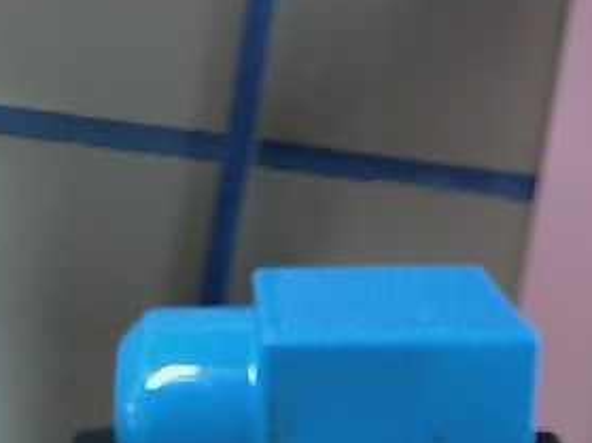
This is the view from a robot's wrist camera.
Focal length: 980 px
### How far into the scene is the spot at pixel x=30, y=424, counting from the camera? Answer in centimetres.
Roughly 35.5 cm from the viewpoint.

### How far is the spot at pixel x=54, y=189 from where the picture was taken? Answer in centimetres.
It's about 34.5 cm away.

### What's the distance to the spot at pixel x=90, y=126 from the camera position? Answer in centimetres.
About 34.5 cm.

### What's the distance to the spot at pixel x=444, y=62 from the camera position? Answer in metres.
0.361 m.

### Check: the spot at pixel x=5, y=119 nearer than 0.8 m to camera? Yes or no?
yes

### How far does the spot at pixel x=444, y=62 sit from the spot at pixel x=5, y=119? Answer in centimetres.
I get 16.0 cm.

